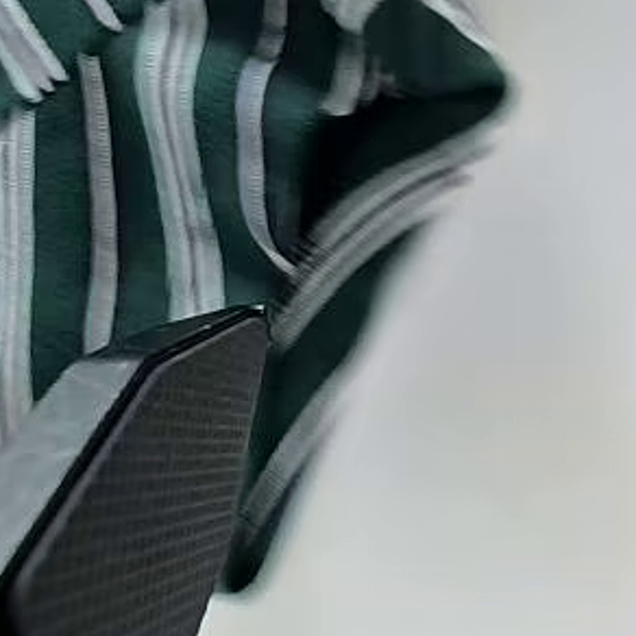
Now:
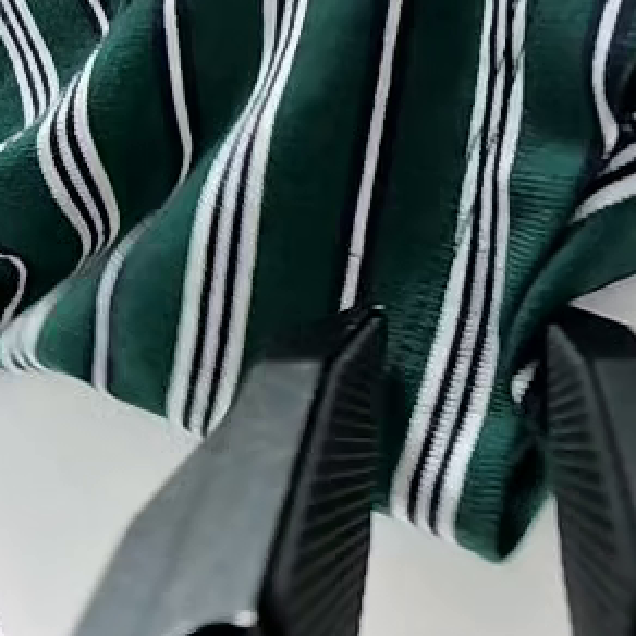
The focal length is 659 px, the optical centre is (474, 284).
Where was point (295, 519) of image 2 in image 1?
on the gripper
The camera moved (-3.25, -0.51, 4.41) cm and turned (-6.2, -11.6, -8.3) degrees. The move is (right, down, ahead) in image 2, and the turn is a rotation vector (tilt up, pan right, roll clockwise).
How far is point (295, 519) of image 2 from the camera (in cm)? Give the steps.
In image 1: it moves with the camera, so can't triangulate
Depth by eye: about 5.9 cm
